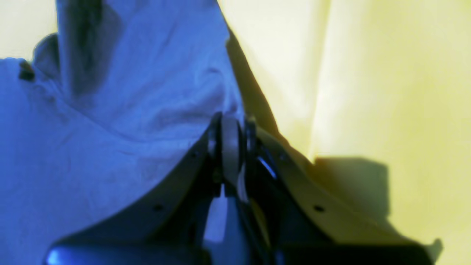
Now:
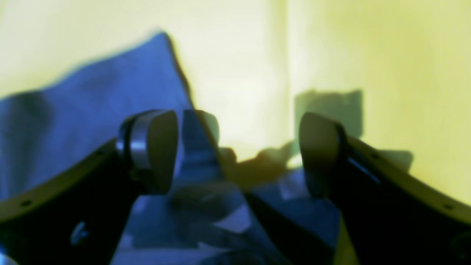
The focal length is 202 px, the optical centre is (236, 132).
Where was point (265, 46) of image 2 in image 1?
[304, 80]
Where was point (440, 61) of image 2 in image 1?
out of view
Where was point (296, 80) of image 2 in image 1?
[327, 116]
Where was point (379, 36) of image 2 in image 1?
[416, 94]
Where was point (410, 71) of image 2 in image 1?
[443, 132]
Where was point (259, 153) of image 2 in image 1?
hidden
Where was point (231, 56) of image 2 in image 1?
[270, 81]
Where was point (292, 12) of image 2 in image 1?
[335, 56]
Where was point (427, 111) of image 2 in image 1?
[458, 177]
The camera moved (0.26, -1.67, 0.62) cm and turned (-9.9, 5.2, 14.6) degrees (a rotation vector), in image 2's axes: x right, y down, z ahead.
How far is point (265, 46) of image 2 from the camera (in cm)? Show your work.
Same point in image 1: (304, 80)
Lens distortion: small
Corrected for the turn = (304, 80) rotated by (9.9, -5.2, -14.6) degrees = (268, 28)
Shift in y = 28 - 46 = -18 px
Pixels from centre = 28 - 132 = -104 px
Depth = (focal length * move down - pixels from centre * move ahead) / shift = (202 * (-1.67) - (-104) * 0.62) / (-18) = (-337.34 - (-64.48)) / (-18) = -272.86 / (-18) = 15.2 cm
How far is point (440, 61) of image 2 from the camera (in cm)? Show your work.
Same point in image 1: out of view, so can't triangulate
Estimated depth ≈ 14.1 cm
